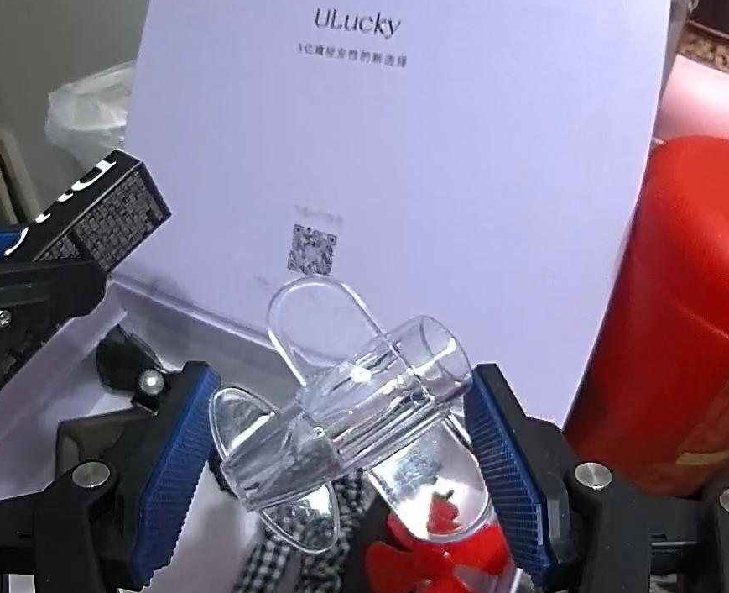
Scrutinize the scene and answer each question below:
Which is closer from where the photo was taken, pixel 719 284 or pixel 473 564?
pixel 719 284

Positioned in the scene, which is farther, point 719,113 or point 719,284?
point 719,113

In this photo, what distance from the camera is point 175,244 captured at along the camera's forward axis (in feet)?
0.734

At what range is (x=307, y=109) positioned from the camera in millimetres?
187

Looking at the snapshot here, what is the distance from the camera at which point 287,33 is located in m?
0.182

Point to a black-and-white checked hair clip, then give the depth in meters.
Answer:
(304,578), 0.186 meters

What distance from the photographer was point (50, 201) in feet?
2.433

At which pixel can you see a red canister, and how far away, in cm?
(715, 317), 13.1 cm

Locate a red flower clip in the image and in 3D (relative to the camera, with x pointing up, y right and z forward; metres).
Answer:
[429,569], at (-0.102, 0.025, 0.172)

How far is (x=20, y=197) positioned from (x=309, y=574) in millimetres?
864

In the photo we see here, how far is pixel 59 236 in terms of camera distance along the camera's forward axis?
0.431 ft

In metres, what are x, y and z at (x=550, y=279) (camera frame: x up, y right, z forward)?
(0.005, 0.064, 0.171)

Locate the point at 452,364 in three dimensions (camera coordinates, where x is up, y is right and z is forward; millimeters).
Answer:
(-15, 19, 111)

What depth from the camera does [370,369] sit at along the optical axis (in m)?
0.111

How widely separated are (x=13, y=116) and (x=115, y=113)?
626 millimetres

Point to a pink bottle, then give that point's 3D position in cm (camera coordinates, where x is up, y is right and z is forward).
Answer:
(723, 99), at (8.2, 16.3, 17.8)

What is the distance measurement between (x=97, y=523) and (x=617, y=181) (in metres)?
0.170

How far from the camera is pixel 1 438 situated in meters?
0.193

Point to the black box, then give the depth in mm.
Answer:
(102,208), 140 mm

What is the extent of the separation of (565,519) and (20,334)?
14.0 cm

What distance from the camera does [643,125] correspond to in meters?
0.147

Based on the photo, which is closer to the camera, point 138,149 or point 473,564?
point 473,564
